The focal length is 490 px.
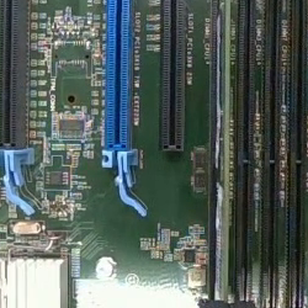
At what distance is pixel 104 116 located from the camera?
194 millimetres

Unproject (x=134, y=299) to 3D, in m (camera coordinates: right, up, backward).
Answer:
(-0.007, -0.058, -0.196)

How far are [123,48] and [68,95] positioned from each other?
29 mm

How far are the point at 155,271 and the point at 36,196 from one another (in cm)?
5.6

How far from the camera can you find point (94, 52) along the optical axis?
19.4cm

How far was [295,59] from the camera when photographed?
7.27 inches

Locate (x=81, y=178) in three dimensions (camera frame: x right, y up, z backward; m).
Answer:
(-0.028, -0.009, -0.196)

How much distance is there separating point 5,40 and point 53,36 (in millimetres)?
18

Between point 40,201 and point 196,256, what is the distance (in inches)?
2.58

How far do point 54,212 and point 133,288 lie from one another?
4.3 centimetres

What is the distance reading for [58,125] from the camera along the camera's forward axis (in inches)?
7.72

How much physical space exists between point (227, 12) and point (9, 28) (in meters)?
0.086

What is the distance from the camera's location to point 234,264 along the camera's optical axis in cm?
18.9

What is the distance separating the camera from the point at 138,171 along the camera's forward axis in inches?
7.64

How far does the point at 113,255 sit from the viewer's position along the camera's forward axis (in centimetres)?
19.6

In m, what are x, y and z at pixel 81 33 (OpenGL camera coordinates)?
(-0.028, 0.048, -0.194)

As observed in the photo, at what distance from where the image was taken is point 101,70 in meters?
0.194

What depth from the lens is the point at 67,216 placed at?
197 millimetres
